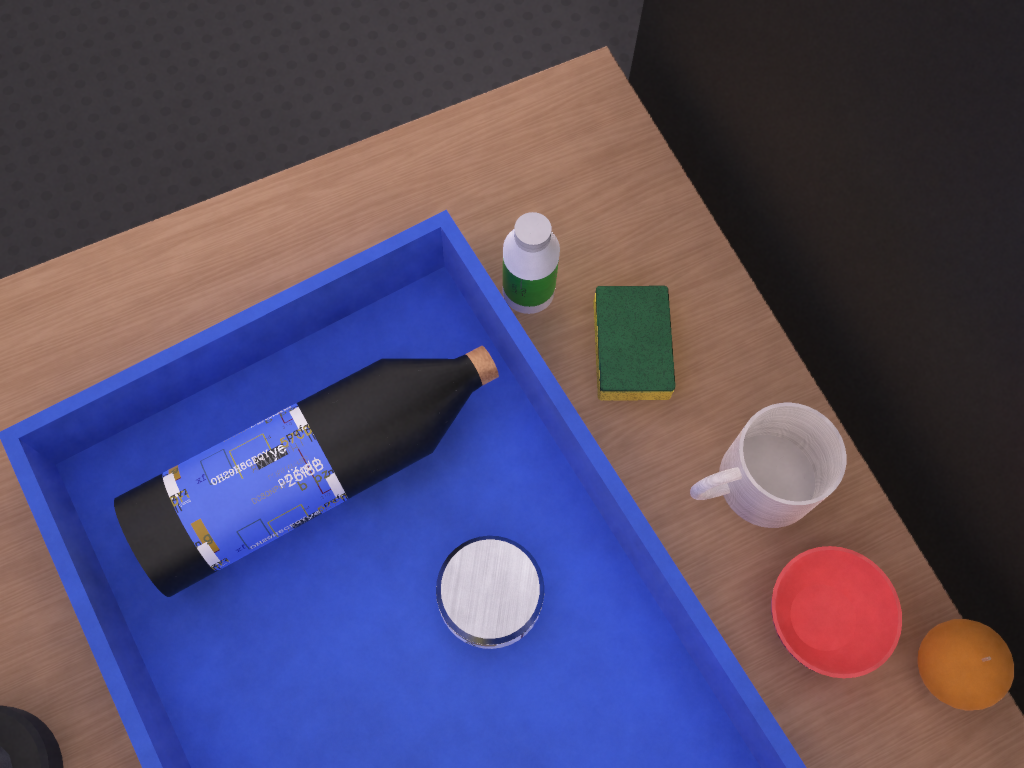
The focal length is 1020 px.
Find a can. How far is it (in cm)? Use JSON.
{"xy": [490, 591], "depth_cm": 79.2}
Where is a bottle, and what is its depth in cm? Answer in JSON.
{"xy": [530, 264], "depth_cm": 84.1}
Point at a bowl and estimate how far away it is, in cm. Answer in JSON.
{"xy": [836, 612], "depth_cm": 82.5}
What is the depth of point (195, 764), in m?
0.776
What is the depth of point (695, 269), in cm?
93.9
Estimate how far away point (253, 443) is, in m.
0.781
